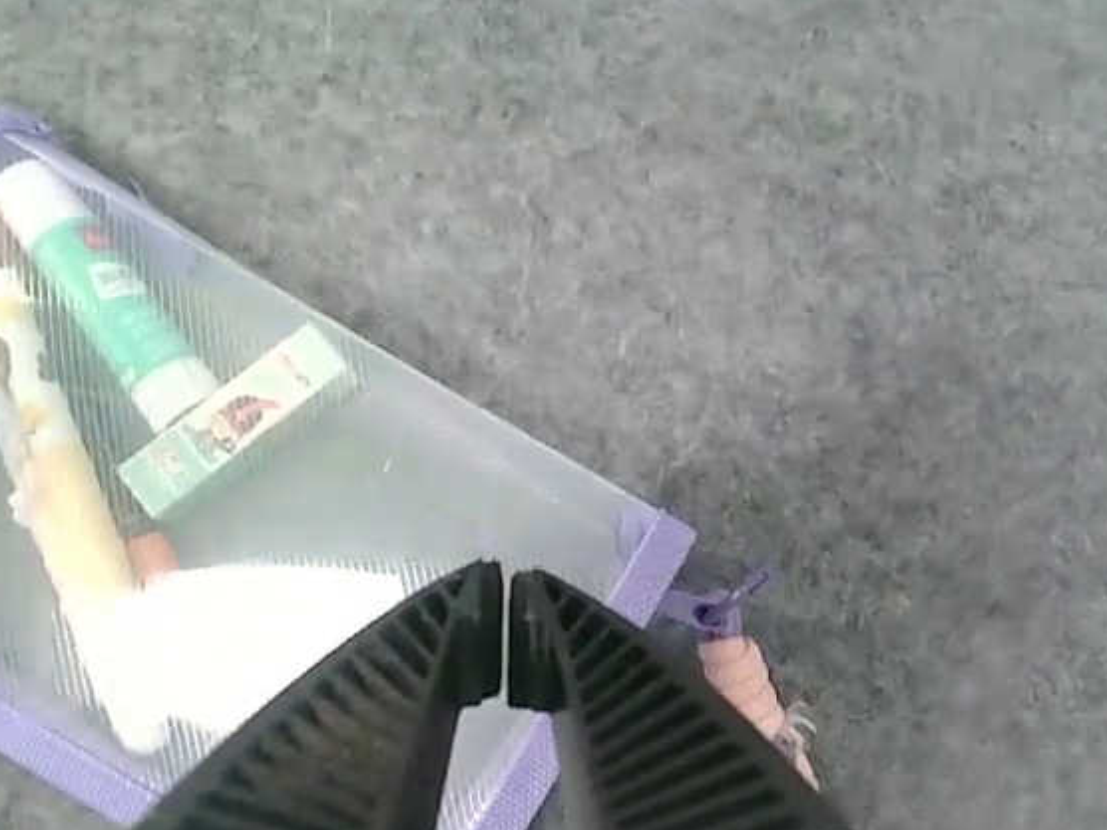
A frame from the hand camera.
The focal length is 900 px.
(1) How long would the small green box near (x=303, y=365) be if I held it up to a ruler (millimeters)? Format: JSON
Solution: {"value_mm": 63}
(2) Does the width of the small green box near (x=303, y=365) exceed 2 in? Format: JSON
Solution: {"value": false}
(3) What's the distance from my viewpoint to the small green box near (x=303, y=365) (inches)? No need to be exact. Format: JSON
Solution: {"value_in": 10}
